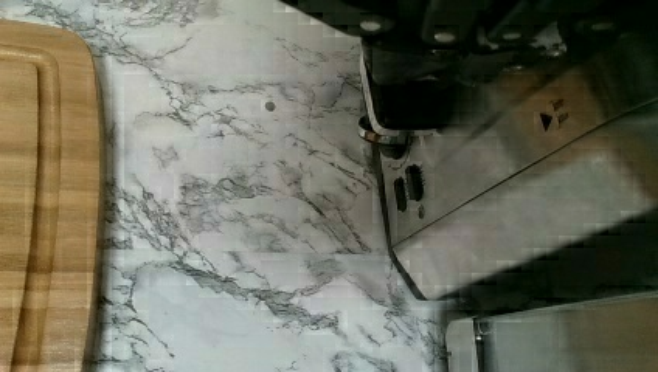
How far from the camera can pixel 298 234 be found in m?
0.254

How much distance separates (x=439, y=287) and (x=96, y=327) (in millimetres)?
153

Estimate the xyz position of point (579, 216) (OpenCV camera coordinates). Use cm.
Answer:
(7.0, 1.0, 13.8)

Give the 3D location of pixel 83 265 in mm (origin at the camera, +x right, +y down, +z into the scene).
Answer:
(-107, 36, 204)

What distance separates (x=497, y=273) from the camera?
18.0 centimetres

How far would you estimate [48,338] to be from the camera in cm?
19.2

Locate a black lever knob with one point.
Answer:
(407, 96)

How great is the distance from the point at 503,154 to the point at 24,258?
0.636 feet

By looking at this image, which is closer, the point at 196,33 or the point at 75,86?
the point at 75,86

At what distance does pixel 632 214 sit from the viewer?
128 mm

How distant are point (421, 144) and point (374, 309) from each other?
9.4cm

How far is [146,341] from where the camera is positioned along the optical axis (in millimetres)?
217

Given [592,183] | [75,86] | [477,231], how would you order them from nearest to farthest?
[592,183], [477,231], [75,86]

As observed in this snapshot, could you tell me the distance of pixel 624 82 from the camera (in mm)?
121

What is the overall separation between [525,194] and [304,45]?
190mm

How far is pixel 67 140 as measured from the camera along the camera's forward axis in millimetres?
221

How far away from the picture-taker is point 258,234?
24.9cm

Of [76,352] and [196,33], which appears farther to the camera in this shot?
[196,33]
